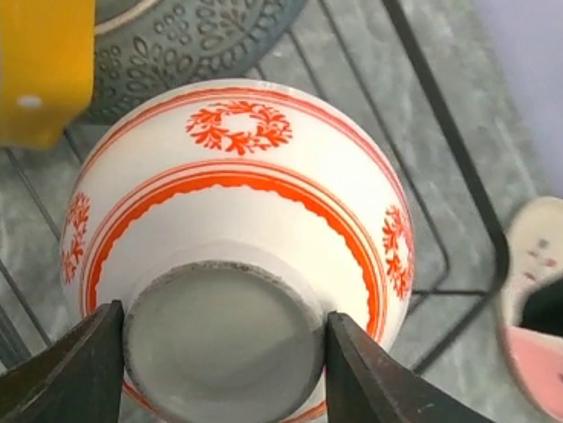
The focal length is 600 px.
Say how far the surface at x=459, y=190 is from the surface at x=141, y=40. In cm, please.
35.6 cm

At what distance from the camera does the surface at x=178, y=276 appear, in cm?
13.0 cm

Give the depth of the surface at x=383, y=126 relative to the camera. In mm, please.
474 mm

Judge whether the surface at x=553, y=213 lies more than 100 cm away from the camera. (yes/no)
no

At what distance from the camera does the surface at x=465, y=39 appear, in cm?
57.1 cm

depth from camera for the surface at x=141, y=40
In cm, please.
22.9 cm

